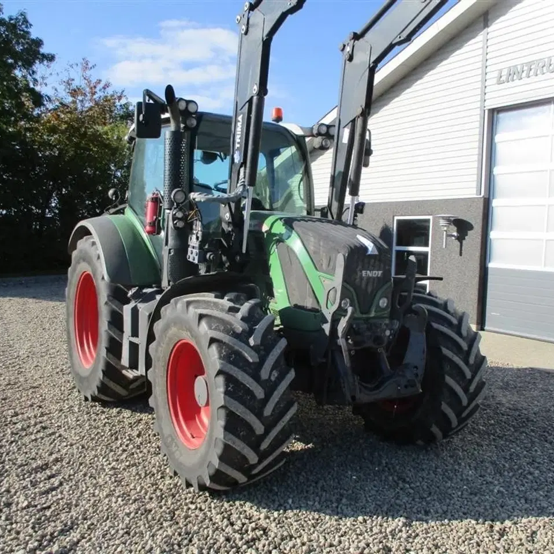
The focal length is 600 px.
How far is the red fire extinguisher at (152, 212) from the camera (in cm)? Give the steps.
Endpoints: (154, 190), (151, 235)
Real size ≈ 33.6 cm
Size in pixels = sqrt((154 - 151)^2 + (235 - 190)^2) = 45 px
Depth = focal length * real size / size in pixels = 600 * 33.6 / 45 = 448.0 cm
